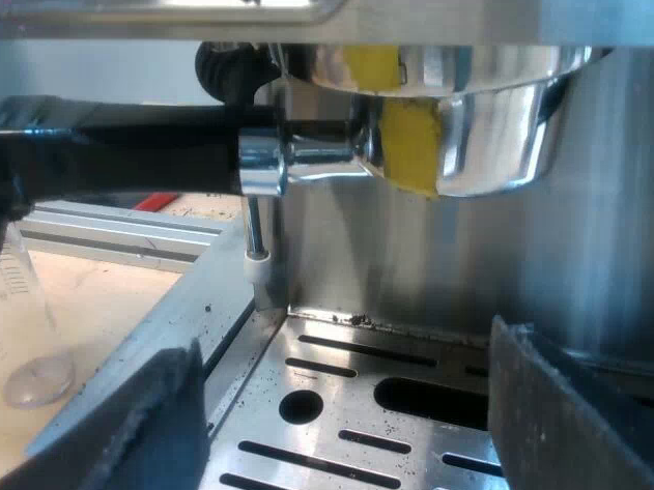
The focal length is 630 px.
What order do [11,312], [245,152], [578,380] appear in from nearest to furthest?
1. [578,380]
2. [245,152]
3. [11,312]

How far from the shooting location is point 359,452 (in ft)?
0.80

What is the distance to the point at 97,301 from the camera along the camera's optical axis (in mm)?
433

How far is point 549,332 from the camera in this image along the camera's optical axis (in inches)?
10.94

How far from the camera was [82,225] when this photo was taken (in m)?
0.48

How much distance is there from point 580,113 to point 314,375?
153 millimetres

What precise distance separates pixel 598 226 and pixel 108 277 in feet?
1.11

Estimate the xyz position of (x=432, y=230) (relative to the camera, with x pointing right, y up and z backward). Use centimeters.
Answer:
(4.5, 0.6, -27.0)

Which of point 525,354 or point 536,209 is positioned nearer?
point 525,354

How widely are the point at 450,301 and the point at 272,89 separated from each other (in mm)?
121

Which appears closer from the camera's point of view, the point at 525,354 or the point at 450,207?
the point at 525,354

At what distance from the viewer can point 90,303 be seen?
0.43 meters

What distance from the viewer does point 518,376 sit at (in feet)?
0.34

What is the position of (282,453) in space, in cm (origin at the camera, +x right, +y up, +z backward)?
(-1.7, -8.1, -24.7)

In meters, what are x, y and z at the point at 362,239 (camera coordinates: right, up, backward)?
(0.016, 0.002, -0.284)

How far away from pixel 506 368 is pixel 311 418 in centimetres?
16.5

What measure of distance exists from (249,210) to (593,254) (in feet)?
0.48

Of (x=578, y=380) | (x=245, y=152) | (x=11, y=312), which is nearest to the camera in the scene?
(x=578, y=380)

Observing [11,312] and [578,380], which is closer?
[578,380]

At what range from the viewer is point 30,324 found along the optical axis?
0.34 m

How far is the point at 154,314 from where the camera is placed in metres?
0.34

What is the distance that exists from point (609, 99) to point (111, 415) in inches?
8.12

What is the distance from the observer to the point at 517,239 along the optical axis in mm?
261
